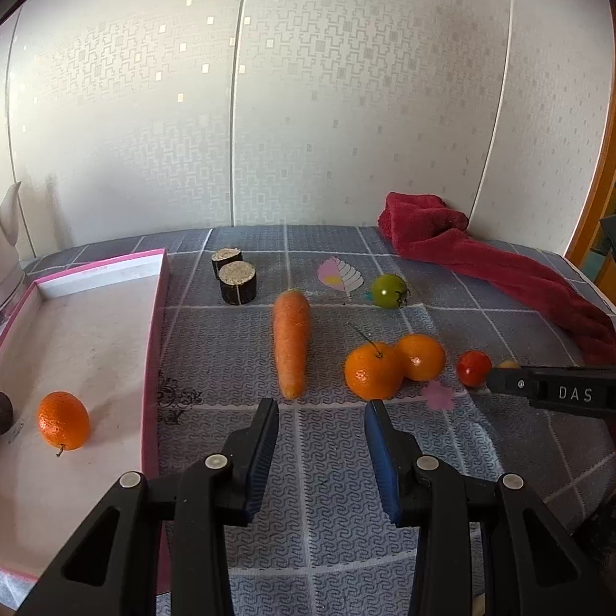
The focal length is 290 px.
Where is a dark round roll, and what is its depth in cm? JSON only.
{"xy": [236, 275], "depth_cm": 24.7}
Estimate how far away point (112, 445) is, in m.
0.142
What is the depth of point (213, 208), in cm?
36.7
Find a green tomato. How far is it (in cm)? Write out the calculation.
Pixel: (389, 290)
Edges: (372, 283), (405, 299)
Size in pixels = sqrt((405 - 372)^2 + (299 - 283)^2) = 37 px
Real size ≈ 3.4 cm
Distance from the camera = focal length * real size / size in pixels = 290 * 3.4 / 37 = 26.6 cm
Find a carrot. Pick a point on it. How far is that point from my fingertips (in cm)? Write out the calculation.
Where the fingertips would meet: pixel (319, 405), depth ≈ 13.1 cm
Carrot: pixel (292, 320), depth ≈ 21.0 cm
Forward = object depth - fingertip depth = 21.0 - 13.1 = 7.9 cm
Right of the fingertips ≈ -2.0 cm
Down from the fingertips ≈ -4.1 cm
Total distance = sqrt(forward^2 + right^2 + down^2) = sqrt(7.9^2 + (-2.0)^2 + (-4.1)^2) = 9.1 cm
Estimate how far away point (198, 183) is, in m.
0.337
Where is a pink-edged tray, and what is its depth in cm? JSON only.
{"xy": [83, 331], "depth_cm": 20.8}
